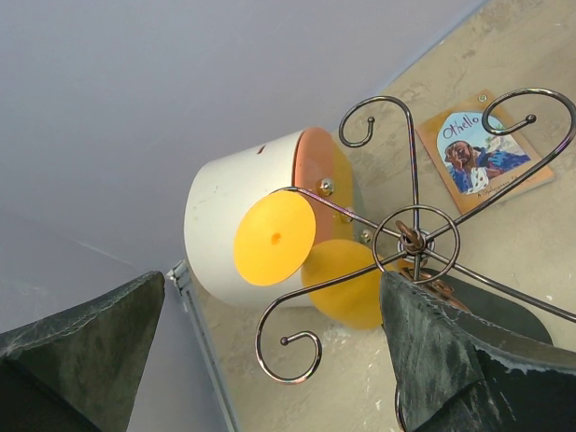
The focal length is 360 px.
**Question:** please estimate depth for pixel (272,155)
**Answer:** 0.444 meters.

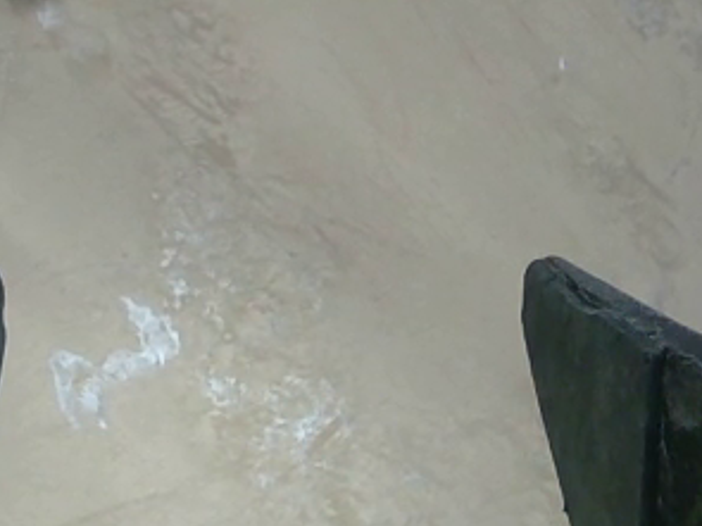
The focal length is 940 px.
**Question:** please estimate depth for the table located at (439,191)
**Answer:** 0.477 meters.

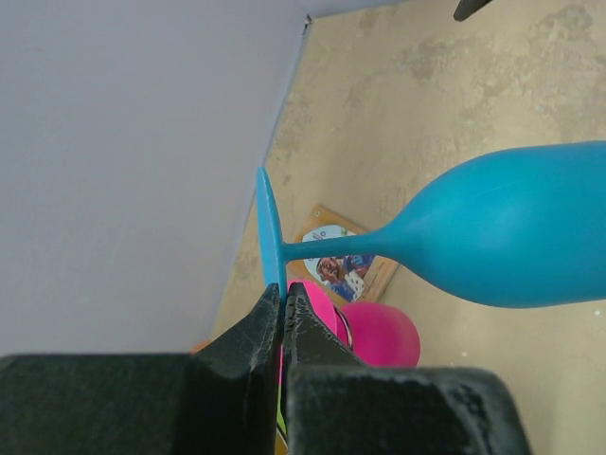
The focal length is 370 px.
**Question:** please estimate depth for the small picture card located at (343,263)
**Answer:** 0.632 meters.

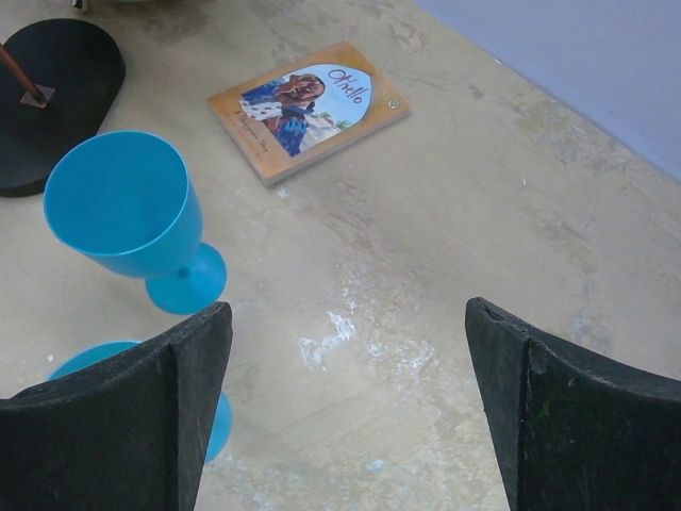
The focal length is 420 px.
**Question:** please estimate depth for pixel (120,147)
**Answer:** 0.267 meters.

